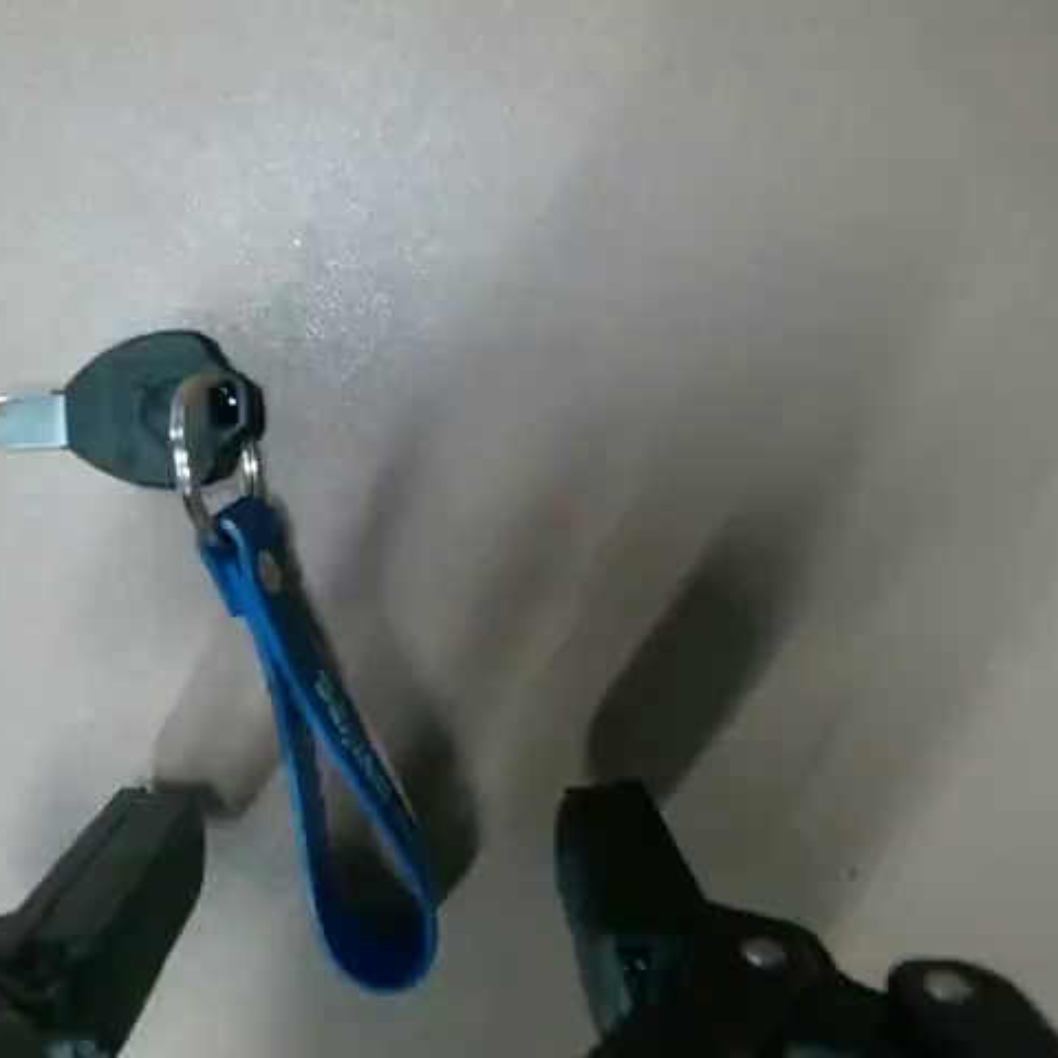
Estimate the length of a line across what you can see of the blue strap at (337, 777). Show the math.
Actual size ≈ 9.9 cm
Endpoints: (249, 495), (403, 988)
Size in pixels = √((403 - 249)² + (988 - 495)²) = 516 px
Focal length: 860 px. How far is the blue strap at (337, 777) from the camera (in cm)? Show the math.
Distance = focal length × actual size / size in pixels = 860 × 9.9 / 516 = 16.5 cm
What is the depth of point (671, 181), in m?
0.152
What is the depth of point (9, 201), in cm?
14.9
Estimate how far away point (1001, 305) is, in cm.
15.8
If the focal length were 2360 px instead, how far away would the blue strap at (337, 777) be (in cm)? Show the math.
Distance = focal length × actual size / size in pixels = 2360 × 9.9 / 516 = 45.3 cm
